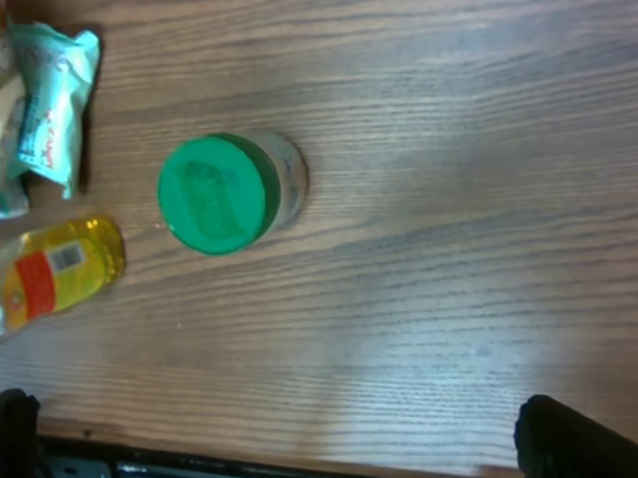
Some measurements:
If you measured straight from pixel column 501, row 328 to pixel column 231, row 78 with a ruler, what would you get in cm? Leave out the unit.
24.3
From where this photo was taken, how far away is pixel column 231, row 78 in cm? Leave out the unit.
32.5
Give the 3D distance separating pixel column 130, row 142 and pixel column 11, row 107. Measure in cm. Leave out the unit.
8.1
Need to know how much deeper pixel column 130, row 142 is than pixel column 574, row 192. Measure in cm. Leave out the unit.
6.7
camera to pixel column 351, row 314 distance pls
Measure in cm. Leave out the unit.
34.5
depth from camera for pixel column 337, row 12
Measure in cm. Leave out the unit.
29.9
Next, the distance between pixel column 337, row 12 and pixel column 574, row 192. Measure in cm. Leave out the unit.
17.8
